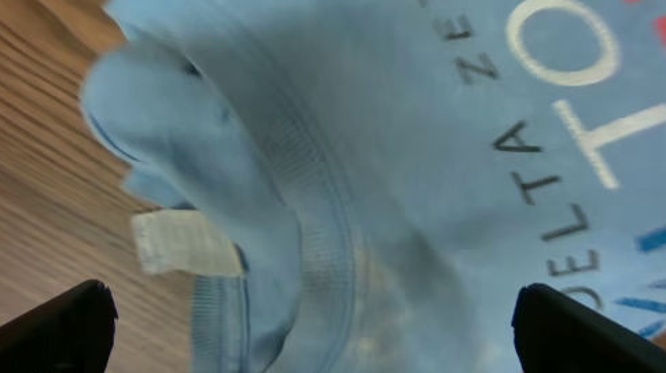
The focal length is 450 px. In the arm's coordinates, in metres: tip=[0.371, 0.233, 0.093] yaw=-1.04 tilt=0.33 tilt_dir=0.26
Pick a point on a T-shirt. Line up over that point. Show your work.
T-shirt: at (416, 81)
Where the gripper would land: (293, 204)
Gap right in the image ≈ 0.052 m
Gap up in the image ≈ 0.052 m
Image right, in the arm's axes = (cos(yaw), sin(yaw)) = (cos(-1.04), sin(-1.04)) = (0.506, -0.862)
Image up, in the arm's axes = (-sin(yaw), cos(yaw)) = (0.862, 0.506)
Move = gap right · image right + gap up · image up = 0.052 · (0.506, -0.862) + 0.052 · (0.862, 0.506) = (0.071, -0.019) m
Target = tip + move = (0.371, 0.233) + (0.071, -0.019) = (0.442, 0.214) m
Length of the move = √(0.071² + (-0.019)²) = 0.073 m
Already lined up (within 0.02 m)? 0.073 ≥ 0.02, so no
